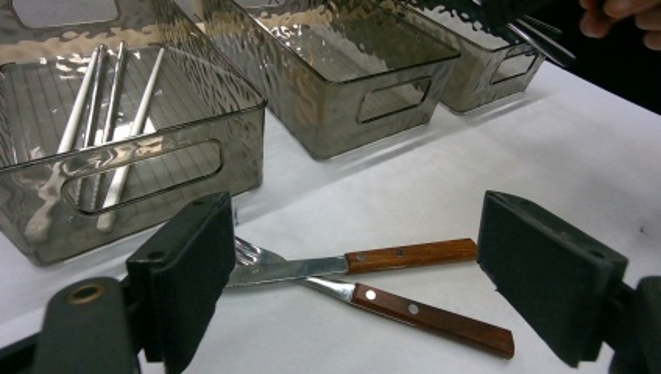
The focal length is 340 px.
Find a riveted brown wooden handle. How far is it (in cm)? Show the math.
Pixel: (431, 318)
Opposite edges: (355, 291), (514, 346)
Span in pixels = √((514 - 355)² + (346 - 291)²) = 168 px
Real span ≈ 9.6 cm
Distance = focal length × real span / span in pixels = 340 × 9.6 / 168 = 19.4 cm
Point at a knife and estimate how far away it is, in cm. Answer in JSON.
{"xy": [451, 251], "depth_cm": 23.4}
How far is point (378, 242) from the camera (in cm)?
24.3
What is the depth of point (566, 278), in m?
0.070
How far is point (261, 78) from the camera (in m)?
0.324
